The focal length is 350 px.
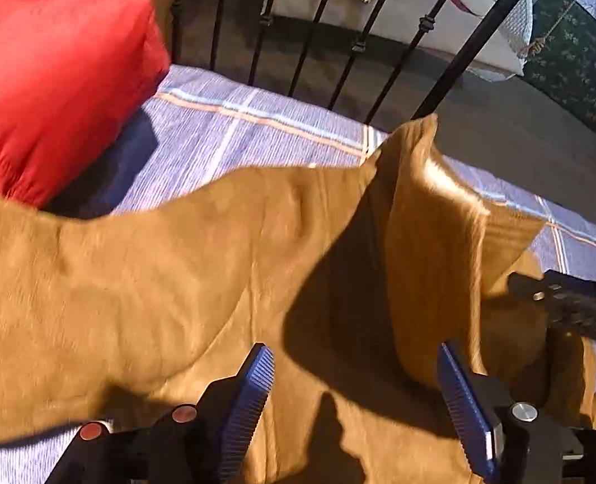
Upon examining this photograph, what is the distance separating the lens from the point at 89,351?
151mm

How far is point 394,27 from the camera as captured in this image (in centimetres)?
109.2

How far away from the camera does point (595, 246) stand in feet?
1.435

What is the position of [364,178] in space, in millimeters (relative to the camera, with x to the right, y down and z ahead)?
(60, -60, 308)

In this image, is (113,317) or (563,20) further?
(563,20)

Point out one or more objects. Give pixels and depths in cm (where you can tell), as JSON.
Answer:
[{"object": "red cushion", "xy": [27, 88]}, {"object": "checked bedspread", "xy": [245, 127], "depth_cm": 35.0}]

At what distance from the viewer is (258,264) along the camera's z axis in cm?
25.5

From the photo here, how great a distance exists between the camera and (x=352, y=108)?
119.8 cm

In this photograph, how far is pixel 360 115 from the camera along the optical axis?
1.187 metres

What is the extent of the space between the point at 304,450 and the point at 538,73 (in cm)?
272.1

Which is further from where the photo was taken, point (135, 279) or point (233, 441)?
point (135, 279)

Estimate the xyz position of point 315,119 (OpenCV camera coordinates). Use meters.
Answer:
(0.018, -0.144, 0.384)

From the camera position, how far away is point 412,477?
0.178 metres

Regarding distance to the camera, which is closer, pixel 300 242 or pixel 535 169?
pixel 300 242

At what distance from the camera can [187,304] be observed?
0.677ft

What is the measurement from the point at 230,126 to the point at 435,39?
116.5 cm

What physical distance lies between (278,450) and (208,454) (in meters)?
0.139

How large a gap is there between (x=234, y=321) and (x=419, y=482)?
171mm
